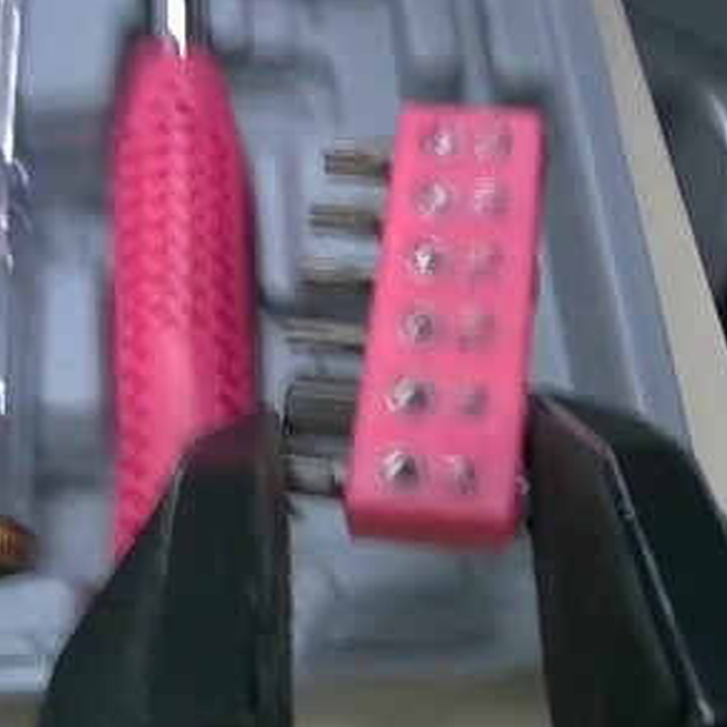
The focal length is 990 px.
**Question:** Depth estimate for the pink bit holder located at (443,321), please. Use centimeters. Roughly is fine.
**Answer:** Somewhere near 10 centimeters.

